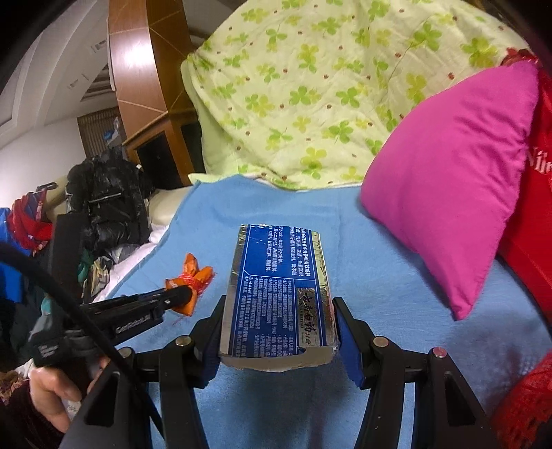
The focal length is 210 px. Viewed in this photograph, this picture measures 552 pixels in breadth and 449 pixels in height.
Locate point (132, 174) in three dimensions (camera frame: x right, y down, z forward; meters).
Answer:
(-0.678, -0.319, 0.767)

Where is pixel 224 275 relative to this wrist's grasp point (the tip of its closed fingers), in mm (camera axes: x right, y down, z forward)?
(-101, 20, 237)

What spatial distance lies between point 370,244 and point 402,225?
71mm

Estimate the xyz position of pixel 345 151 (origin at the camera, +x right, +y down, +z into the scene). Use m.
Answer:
(0.238, -0.334, 0.689)

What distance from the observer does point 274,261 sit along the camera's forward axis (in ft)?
0.398

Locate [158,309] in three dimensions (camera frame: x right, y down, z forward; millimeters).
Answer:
(-93, 50, 137)

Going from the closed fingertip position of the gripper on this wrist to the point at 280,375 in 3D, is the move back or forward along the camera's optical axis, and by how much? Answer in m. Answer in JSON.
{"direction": "forward", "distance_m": 0.063}

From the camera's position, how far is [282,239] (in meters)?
0.136

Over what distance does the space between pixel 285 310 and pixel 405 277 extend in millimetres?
228

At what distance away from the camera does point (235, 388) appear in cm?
18.7

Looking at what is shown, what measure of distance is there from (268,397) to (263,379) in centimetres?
2.3

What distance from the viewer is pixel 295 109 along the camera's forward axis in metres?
0.744

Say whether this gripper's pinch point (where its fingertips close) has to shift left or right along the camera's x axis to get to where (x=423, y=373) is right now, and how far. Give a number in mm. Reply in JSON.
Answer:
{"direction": "right", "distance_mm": 55}

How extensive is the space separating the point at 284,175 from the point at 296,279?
696 mm

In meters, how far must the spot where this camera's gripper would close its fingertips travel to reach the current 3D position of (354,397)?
0.130

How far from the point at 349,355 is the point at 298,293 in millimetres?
41

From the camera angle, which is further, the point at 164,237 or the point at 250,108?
the point at 250,108

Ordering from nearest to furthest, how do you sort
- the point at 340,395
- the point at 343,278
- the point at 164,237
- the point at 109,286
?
the point at 340,395 → the point at 343,278 → the point at 109,286 → the point at 164,237

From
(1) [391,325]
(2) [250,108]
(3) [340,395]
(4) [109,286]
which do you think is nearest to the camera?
(3) [340,395]

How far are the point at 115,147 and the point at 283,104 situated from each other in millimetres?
866

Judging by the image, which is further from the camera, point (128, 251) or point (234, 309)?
point (128, 251)

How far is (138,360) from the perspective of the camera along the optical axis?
0.203 ft

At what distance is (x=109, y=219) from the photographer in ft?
1.821

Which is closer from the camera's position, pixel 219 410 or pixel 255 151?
pixel 219 410

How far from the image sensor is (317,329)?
9.0 cm

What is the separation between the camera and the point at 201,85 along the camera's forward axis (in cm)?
73.8

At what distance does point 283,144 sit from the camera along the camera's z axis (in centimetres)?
74.3
